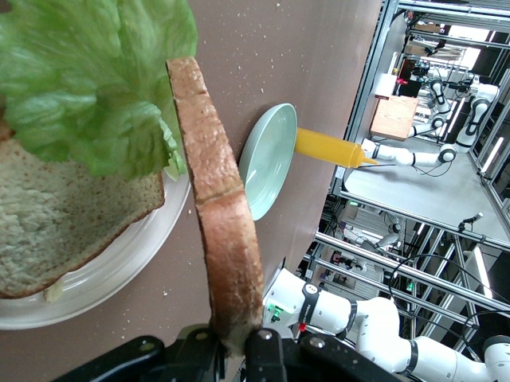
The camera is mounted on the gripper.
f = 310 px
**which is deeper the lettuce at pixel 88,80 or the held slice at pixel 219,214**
the lettuce

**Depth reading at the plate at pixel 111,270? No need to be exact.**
25 cm

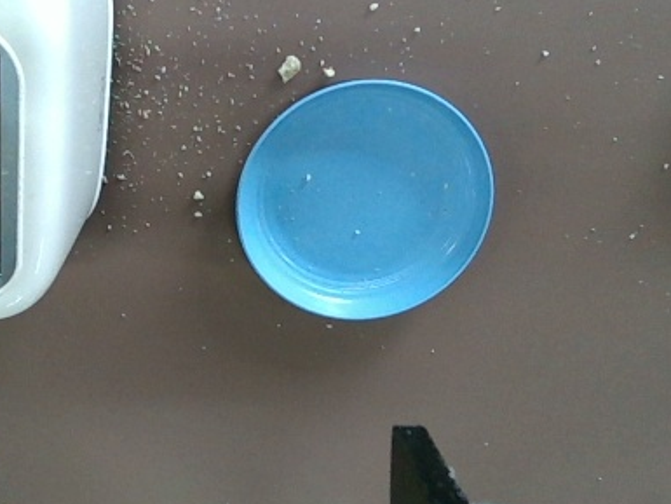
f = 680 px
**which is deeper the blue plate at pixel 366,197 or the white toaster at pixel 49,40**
the blue plate

